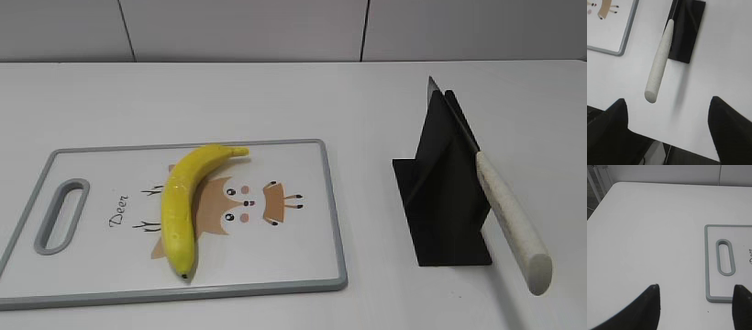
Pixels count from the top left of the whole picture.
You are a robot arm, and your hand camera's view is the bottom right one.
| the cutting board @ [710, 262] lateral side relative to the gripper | right |
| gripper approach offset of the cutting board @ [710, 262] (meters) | 0.295 |
